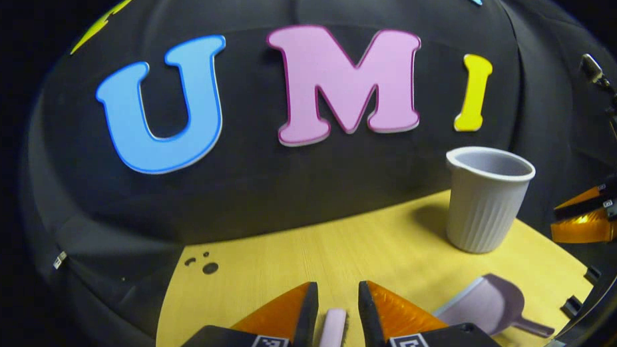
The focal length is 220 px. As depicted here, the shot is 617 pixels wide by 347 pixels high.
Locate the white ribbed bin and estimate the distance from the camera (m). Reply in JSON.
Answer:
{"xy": [486, 202], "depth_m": 0.291}

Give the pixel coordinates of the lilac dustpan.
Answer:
[486,308]

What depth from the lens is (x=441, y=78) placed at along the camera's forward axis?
394 millimetres

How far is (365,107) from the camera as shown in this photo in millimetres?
403

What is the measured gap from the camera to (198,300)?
38.3 cm

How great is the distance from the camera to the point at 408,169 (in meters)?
0.525

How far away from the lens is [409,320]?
0.073m

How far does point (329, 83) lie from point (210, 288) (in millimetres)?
592

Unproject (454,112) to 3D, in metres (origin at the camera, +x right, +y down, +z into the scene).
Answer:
(0.381, -0.194, 0.451)

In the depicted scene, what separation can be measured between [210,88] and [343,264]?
0.517 meters

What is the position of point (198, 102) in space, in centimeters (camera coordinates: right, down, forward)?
(-20.2, -14.7, 33.2)

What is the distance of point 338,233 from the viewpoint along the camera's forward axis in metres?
0.578

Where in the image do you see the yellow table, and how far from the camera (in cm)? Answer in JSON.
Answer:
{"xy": [371, 248], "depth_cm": 50.5}

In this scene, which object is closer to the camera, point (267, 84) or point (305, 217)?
point (267, 84)

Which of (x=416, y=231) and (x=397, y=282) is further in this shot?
(x=416, y=231)

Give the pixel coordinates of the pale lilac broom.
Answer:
(327, 344)

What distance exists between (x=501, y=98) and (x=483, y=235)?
1.698ft

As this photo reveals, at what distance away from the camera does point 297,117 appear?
394mm

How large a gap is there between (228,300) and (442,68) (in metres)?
0.805

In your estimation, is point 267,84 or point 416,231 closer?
point 267,84

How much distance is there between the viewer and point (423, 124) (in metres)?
0.458
